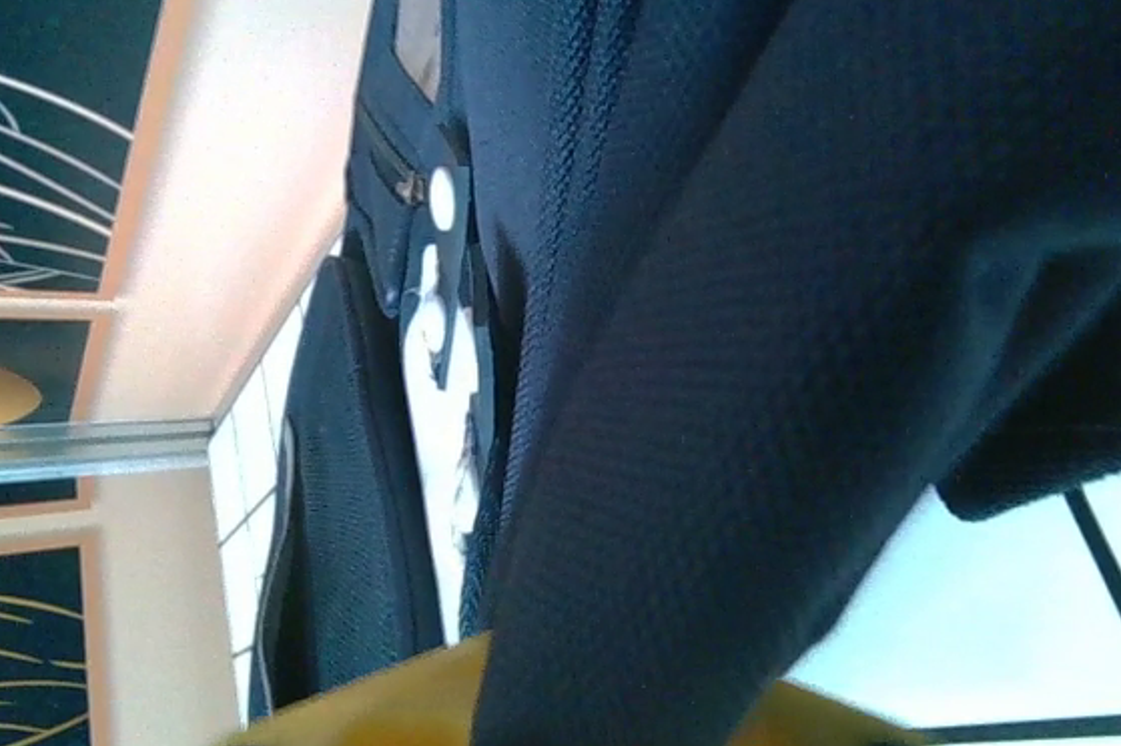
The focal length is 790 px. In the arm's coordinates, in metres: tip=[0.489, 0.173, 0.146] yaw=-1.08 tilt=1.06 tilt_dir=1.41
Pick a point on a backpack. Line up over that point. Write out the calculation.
Backpack: at (704, 484)
Spot straight below the gripper: (1052, 559)
Offset right in the image ≈ 0.040 m, after correcting for the viewing angle (in raw pixels, the point is left of the landing spot)
Offset up in the image ≈ 0.023 m
Image right, in the arm's axes = (cos(yaw), sin(yaw)) = (cos(-1.08), sin(-1.08)) = (0.471, -0.882)
Image up, in the arm's axes = (-sin(yaw), cos(yaw)) = (0.882, 0.471)
Move = offset right * image right + offset up * image up = 0.040 * (0.471, -0.882) + 0.023 * (0.882, 0.471) = (0.039, -0.024) m
Target = tip + move = (0.489, 0.173) + (0.039, -0.024) = (0.528, 0.149) m
Length of the move = sqrt(0.039^2 + (-0.024)^2) = 0.046 m
Lined up before moving (within 0.02 m)? 0.046 >= 0.02, so no
